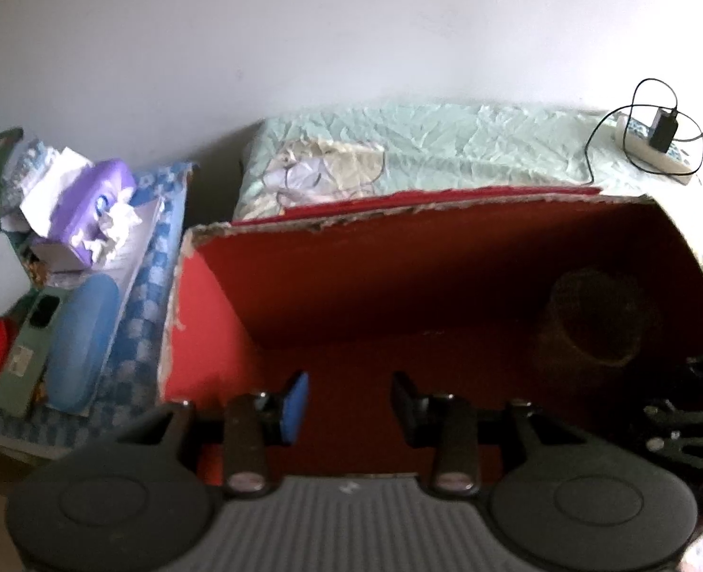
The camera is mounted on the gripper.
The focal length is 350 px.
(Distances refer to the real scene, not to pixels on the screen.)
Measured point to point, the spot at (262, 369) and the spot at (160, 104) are 47.7 cm apart.
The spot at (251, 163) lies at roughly 43.5 cm from the camera.
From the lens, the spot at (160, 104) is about 46.0 cm away.
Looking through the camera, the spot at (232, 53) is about 41.8 cm away.
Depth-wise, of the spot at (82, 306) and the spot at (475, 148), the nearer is the spot at (82, 306).
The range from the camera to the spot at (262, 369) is 26.0 cm.
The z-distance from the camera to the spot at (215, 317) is 18.8 cm.
